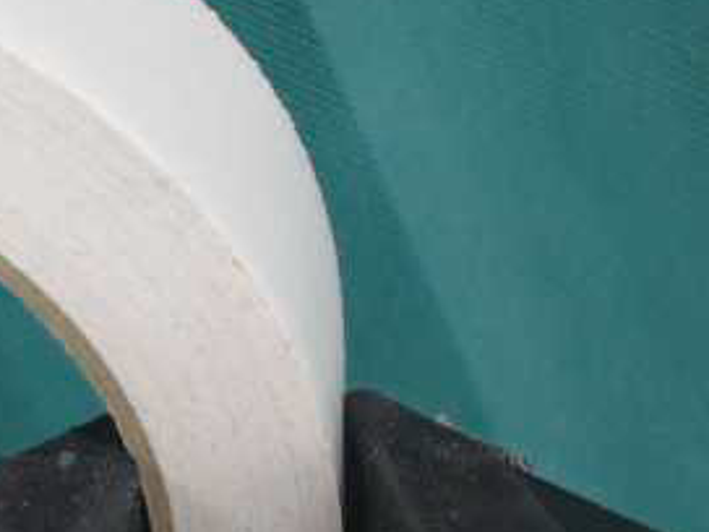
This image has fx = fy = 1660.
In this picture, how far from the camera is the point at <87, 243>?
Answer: 12.1 cm.
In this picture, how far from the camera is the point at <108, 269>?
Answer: 12.2 cm.
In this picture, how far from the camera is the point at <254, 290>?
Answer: 12.4 cm.
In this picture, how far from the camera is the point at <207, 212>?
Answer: 12.1 cm.
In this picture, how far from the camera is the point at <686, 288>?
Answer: 26.7 cm.
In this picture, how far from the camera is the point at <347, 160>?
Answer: 26.2 cm.
